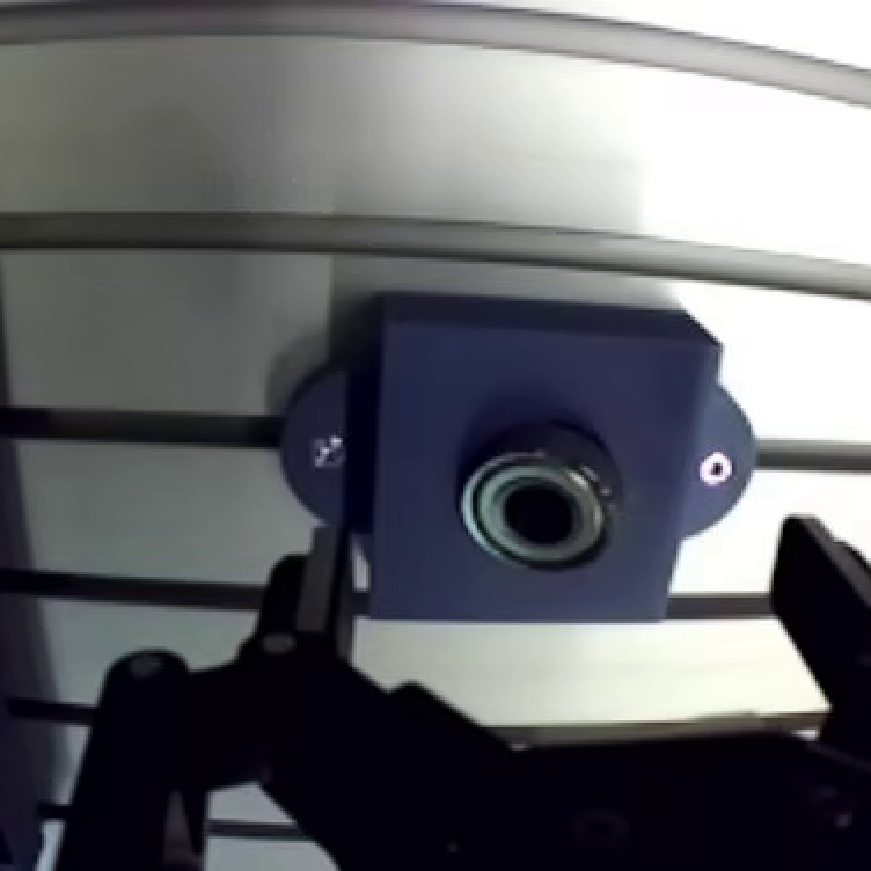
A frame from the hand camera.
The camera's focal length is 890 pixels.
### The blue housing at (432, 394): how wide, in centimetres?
around 7.7 centimetres

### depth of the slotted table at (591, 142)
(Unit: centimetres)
around 18.9 centimetres

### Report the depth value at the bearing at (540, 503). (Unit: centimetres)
around 19.6 centimetres

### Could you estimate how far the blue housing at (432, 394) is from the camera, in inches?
around 7.4 inches

